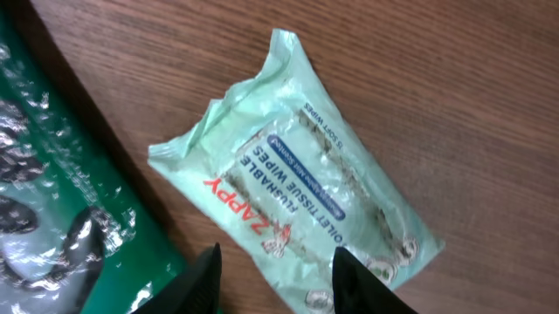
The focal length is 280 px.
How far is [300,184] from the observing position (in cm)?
13.1

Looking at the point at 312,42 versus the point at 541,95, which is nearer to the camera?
the point at 312,42

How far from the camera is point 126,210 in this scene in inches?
4.79

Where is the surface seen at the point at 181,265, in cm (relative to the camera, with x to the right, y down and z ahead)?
(-4.5, 5.2, 13.2)

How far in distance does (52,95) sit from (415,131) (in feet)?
0.536

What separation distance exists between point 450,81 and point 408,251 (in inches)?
3.59

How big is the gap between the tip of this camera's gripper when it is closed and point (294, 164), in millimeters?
46

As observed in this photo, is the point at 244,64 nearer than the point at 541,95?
Yes

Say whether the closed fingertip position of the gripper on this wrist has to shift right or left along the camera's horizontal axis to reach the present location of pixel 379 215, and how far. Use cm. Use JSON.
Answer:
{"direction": "right", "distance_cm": 5.2}

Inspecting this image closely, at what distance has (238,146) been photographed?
12.4cm

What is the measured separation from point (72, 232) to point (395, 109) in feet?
0.511

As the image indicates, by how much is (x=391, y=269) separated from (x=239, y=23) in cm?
14.4

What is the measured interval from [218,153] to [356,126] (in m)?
0.068

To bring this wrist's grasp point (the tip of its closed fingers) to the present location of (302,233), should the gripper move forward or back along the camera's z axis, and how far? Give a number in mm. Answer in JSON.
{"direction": "forward", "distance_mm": 42}

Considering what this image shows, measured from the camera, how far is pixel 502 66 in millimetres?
145

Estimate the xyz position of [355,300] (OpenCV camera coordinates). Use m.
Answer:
(0.019, 0.035, 0.069)

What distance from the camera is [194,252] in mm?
142

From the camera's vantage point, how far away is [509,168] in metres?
0.157

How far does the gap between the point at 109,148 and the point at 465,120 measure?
0.578ft

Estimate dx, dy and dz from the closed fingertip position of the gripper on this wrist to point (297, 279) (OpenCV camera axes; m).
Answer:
(0.011, 0.028, 0.049)

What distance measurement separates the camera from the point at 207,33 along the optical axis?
0.402 ft

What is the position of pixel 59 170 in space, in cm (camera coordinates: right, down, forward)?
(-8.7, 0.6, 11.2)

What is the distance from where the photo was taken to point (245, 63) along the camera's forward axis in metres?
0.127

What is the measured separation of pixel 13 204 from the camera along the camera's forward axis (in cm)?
11.0

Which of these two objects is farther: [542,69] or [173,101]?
[542,69]
